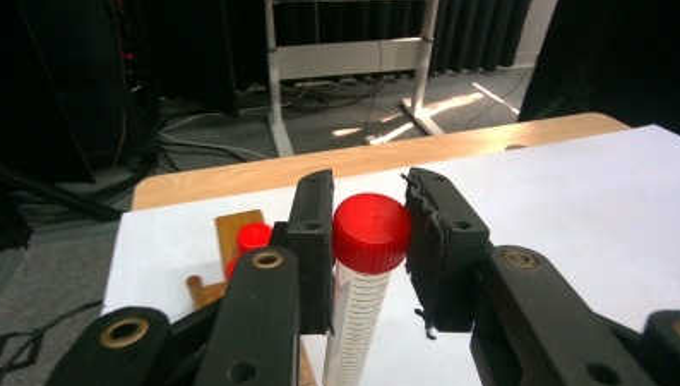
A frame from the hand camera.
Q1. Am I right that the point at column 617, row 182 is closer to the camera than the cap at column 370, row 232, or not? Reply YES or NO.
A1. NO

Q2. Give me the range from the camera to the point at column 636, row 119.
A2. 125.8 centimetres

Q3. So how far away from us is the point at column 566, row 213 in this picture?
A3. 42.6 centimetres

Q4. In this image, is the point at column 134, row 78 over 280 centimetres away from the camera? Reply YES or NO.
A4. NO

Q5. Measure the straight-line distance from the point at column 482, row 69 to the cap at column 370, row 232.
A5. 276.1 centimetres

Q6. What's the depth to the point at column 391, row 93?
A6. 220.0 centimetres

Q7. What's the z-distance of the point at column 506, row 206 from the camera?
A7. 43.2 centimetres

